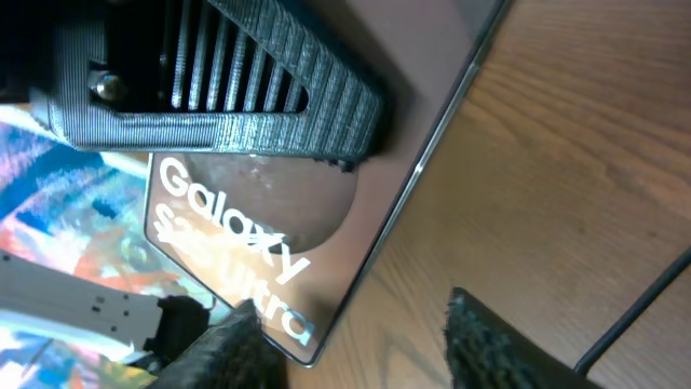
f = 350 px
Work out which of the surface at column 669, row 165 and the surface at column 389, row 312 is closer to the camera.
Options: the surface at column 389, row 312 | the surface at column 669, row 165
the surface at column 669, row 165
How much distance separates the camera from the surface at column 121, row 121?
Options: 8 cm | 17 cm
8 cm
What's the z-distance of the surface at column 177, row 83 from the camera?
Options: 8 cm | 5 cm
8 cm
Given the surface at column 637, row 18 and the surface at column 62, row 303, return the one farther from the camera.
Options: the surface at column 62, row 303 | the surface at column 637, row 18
the surface at column 62, row 303
Could you work out the distance between the surface at column 62, row 303 and the surface at column 121, row 121?
Options: 17 cm | 35 cm | 73 cm
35 cm
